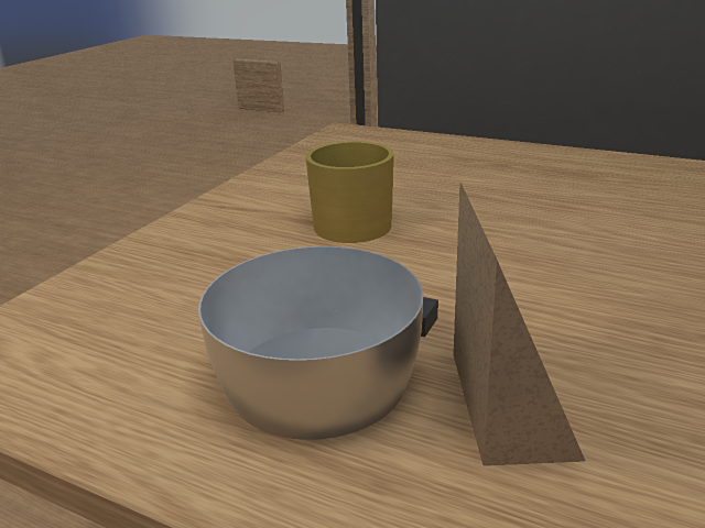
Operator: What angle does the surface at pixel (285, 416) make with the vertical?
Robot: roughly 12°
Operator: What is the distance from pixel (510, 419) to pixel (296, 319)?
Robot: roughly 192 mm
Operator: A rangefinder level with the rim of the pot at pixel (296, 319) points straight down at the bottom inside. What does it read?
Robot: roughly 63 mm
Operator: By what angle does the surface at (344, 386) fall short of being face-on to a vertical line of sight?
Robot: roughly 85°
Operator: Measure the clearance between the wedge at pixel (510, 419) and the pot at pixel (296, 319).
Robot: roughly 24 mm
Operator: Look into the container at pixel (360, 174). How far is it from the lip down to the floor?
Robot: roughly 69 mm
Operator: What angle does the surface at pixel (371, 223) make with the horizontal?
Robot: roughly 87°
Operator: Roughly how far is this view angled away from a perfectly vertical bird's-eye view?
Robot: roughly 63°
